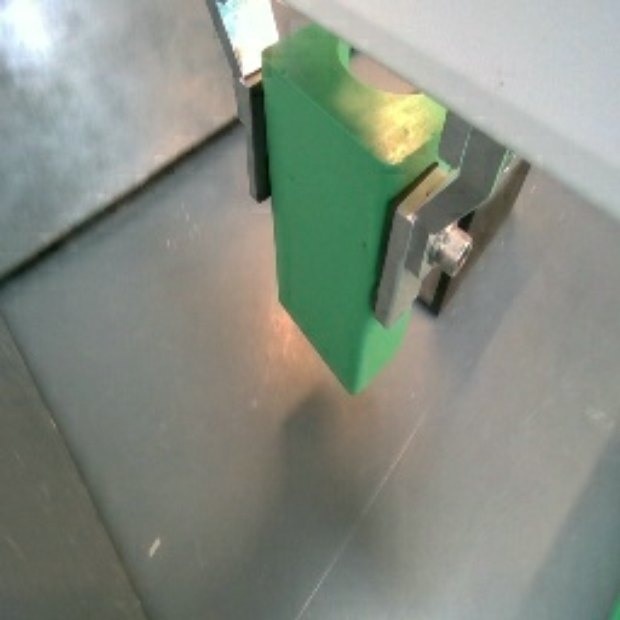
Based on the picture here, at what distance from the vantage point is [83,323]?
24.8 cm

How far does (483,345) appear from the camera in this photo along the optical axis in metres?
0.25

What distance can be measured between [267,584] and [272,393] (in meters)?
0.08

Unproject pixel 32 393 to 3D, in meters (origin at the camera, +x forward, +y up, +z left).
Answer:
(0.211, -0.034, 0.152)

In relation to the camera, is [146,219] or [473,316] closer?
[473,316]

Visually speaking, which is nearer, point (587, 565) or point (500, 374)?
point (587, 565)

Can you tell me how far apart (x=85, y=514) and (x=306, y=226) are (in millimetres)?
147

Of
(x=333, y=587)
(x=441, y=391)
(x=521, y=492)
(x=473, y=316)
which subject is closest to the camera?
(x=333, y=587)

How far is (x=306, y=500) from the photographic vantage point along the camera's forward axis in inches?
7.81

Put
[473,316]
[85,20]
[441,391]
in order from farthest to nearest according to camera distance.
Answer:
[85,20], [473,316], [441,391]

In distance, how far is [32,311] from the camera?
0.25m

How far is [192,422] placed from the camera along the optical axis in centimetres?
21.7

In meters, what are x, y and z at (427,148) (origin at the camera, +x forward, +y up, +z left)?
(0.108, 0.035, -0.036)

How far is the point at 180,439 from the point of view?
0.21m

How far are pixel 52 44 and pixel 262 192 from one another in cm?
22.8

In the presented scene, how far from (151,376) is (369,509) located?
0.459ft

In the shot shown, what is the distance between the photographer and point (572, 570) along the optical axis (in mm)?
184

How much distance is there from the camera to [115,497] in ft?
0.65

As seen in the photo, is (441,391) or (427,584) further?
(441,391)

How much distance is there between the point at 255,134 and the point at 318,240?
0.04 meters

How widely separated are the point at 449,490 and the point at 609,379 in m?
0.12

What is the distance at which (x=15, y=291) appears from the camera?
0.851 feet

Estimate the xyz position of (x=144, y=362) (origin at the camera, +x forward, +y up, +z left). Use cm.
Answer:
(23.6, -2.3, 9.9)
